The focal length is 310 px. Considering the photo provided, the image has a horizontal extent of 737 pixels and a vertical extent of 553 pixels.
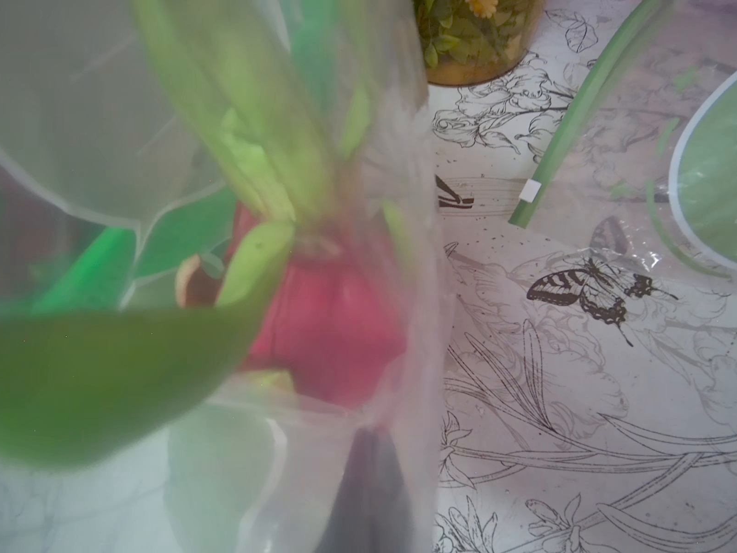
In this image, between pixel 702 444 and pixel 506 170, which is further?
pixel 506 170

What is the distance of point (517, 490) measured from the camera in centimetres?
17.9

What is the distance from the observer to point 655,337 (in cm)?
19.8

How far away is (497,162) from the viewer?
0.847 feet

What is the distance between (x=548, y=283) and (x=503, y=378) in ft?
0.236

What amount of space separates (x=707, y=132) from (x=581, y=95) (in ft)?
0.237

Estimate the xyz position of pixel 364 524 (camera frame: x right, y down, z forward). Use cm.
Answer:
(-0.1, 4.6, 6.3)

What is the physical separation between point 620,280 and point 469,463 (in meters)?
0.155

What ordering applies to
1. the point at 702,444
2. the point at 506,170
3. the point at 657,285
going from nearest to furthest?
the point at 702,444 < the point at 657,285 < the point at 506,170

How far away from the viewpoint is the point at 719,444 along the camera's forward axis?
17.5 centimetres

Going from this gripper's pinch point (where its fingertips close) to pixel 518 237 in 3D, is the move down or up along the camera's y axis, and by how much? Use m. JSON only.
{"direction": "up", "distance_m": 0.077}

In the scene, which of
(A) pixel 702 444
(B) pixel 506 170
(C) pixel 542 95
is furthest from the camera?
(C) pixel 542 95

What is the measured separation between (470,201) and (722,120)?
0.452ft

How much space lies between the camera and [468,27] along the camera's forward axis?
0.248m

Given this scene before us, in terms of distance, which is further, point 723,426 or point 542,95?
point 542,95

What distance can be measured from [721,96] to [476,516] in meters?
0.248

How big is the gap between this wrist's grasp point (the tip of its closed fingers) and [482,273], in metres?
0.163

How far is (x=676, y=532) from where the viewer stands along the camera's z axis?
0.164 meters

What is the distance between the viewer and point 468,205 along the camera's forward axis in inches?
9.75

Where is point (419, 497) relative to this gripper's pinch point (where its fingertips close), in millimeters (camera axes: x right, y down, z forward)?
(29, 71, 88)

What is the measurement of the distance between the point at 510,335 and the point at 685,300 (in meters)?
0.116

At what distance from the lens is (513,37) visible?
10.35 inches

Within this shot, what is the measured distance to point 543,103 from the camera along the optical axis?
0.274 meters

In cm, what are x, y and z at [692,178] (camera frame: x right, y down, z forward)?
(17.5, -4.9, 16.5)

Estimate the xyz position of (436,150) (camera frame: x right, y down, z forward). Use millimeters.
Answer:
(60, -104, 272)

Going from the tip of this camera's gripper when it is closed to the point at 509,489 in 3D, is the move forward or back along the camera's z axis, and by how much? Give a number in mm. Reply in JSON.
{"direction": "forward", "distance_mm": 84}

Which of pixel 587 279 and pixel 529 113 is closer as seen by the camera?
pixel 587 279
